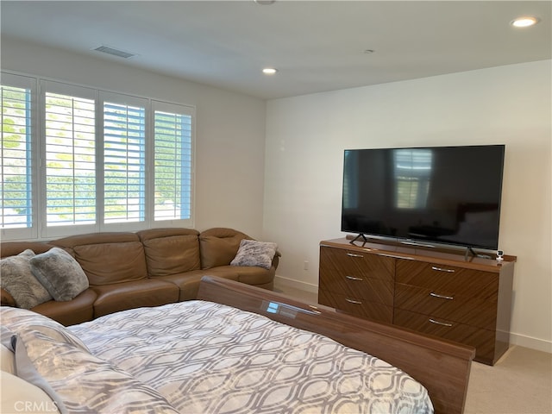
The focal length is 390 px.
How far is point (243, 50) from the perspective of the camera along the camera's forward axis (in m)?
3.48

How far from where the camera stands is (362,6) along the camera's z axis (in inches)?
99.9

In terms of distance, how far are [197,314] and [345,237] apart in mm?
2860

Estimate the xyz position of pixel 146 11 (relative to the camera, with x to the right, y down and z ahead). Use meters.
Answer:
(-0.91, -1.37, 2.71)

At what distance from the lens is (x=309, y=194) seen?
5.30m

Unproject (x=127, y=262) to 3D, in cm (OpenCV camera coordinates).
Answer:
(-153, 57, 399)

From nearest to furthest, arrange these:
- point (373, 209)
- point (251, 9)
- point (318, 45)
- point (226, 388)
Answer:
point (226, 388), point (251, 9), point (318, 45), point (373, 209)

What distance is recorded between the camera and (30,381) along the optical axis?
47.3 inches

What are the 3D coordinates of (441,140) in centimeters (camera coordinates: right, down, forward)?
(177, -72, 415)

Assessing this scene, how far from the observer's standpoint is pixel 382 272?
3.88m

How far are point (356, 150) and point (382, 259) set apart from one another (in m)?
1.26

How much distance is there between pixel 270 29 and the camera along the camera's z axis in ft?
9.75

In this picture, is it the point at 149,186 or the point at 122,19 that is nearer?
the point at 122,19

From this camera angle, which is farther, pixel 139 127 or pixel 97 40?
pixel 139 127

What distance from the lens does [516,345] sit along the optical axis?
3736 millimetres

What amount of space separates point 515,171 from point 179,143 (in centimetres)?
364

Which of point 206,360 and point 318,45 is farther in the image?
point 318,45

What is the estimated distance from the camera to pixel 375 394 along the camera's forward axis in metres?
1.51

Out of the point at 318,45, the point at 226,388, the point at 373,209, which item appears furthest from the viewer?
the point at 373,209

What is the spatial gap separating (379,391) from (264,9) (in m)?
2.37

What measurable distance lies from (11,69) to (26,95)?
0.23m

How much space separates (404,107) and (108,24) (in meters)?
3.10

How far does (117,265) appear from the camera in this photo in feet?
12.8
